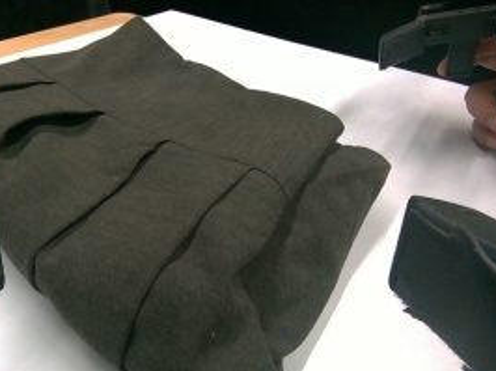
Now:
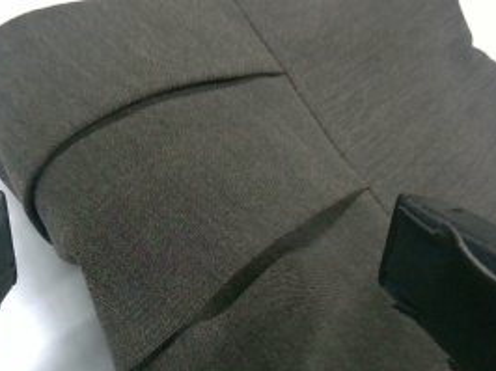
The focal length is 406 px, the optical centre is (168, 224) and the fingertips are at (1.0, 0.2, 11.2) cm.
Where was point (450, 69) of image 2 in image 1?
[170, 71]
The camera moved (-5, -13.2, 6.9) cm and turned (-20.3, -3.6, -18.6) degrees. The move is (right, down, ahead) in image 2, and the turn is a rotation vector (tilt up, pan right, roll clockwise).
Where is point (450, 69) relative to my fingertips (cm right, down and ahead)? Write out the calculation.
Same point in image 1: (170, 71)
Lens distortion: small
Corrected for the turn = (170, 71) rotated by (20.3, 3.6, 18.6) degrees = (287, -111)
Shift in y = -111 - 69 = -180 px
Pixels from centre = -111 - 224 = -335 px
Depth = (focal length × move down - pixels from centre × move ahead) / shift = (406 × (-13.2) - (-335) × 6.9) / (-180) = (-5359.2 - (-2311.5)) / (-180) = -3047.7 / (-180) = 16.9 cm
Right of the camera ≈ 11.9 cm
Down from the camera ≈ -6.5 cm
From the fingertips = (right, down, depth) - fingertips = (11.9, -6.5, 16.9) - (1.0, 0.2, 11.2) = (10.9, -6.7, 5.7) cm
If I closed now, would that point be between the fingertips? no
